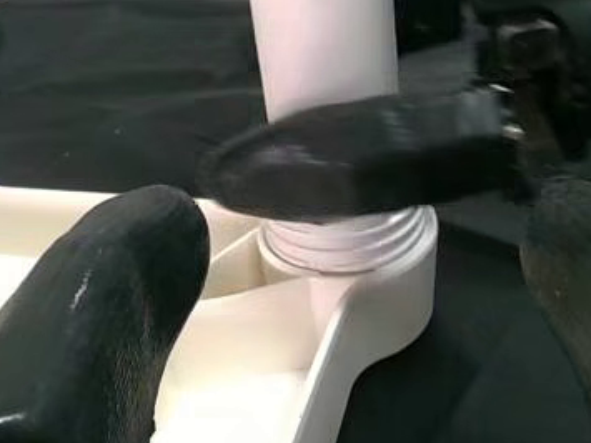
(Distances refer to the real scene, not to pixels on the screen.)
From pixel 250,382 to pixel 45,368 it is 16 cm.
Along the camera's viewing axis, pixel 358,295 is 20 cm out.
From where the picture was taken, pixel 250,382 is about 22 cm away.
Measured in 3D, the distance from pixel 358,295 to pixel 576,79 is 8 cm.
